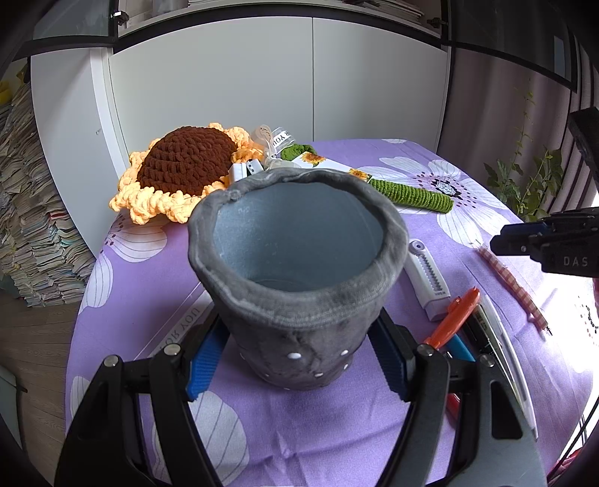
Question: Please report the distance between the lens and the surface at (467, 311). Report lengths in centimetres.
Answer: about 12.3 centimetres

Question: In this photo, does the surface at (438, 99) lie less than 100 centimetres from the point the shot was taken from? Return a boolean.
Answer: true

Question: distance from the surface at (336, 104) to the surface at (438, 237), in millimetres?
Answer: about 518 millimetres

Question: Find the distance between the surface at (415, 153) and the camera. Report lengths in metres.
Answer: about 0.392 metres

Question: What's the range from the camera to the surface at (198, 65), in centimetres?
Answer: about 37.5 centimetres

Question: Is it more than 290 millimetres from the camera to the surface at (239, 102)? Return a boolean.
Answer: true

